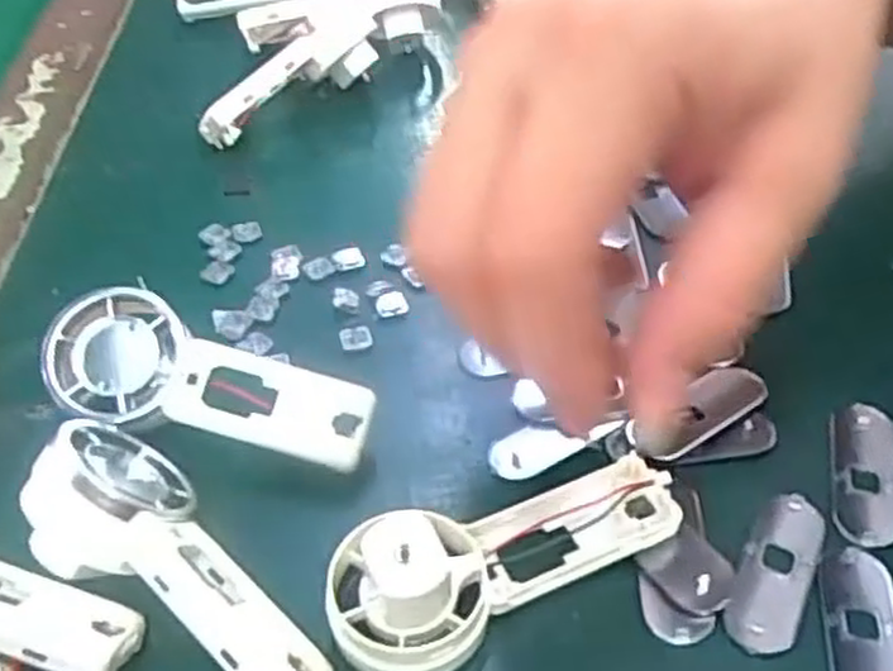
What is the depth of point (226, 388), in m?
0.267
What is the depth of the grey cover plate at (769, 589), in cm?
25.0
